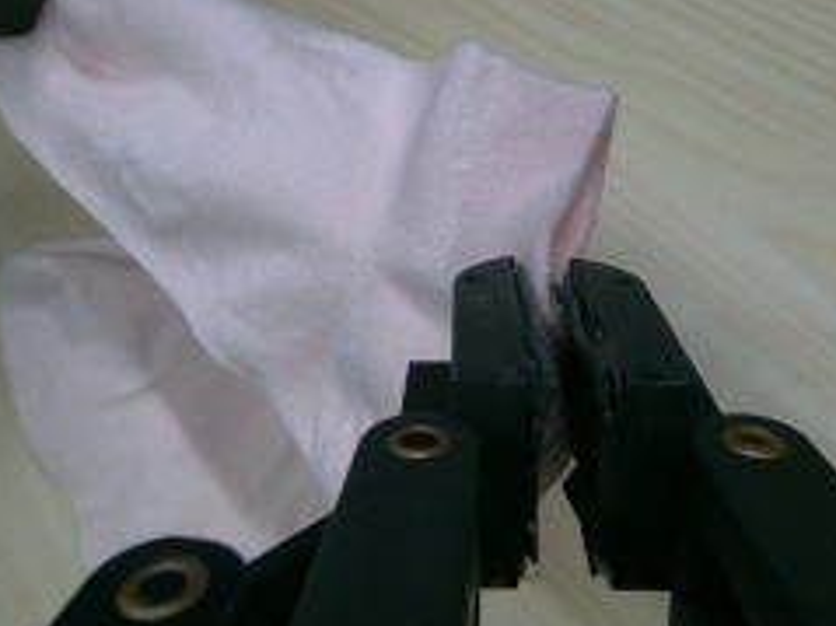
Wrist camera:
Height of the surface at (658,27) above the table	0.000 meters
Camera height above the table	0.198 meters
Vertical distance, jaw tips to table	0.095 meters
